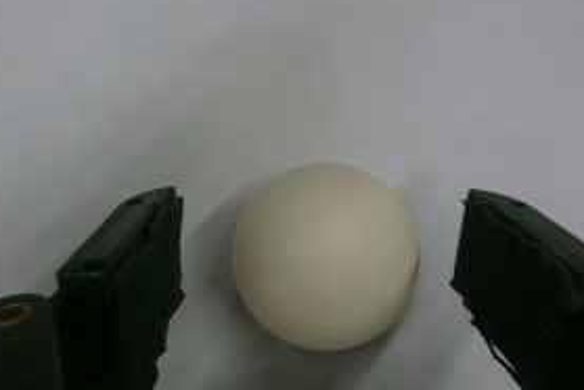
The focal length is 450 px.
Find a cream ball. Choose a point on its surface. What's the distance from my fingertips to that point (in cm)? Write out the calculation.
Where the fingertips would meet: pixel (319, 232), depth ≈ 11.2 cm
Cream ball: pixel (327, 256), depth ≈ 8.0 cm
Forward = object depth − fingertip depth = 8.0 − 11.2 = -3.2 cm
Right of the fingertips ≈ -0.2 cm
Down from the fingertips ≈ 0.2 cm
Straight-line distance = √(forward² + right² + down²) = √((-3.2)² + (-0.2)² + 0.2²) = 3.2 cm
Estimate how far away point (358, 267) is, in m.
0.08
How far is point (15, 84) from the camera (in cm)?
12.7
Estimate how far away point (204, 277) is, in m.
0.11
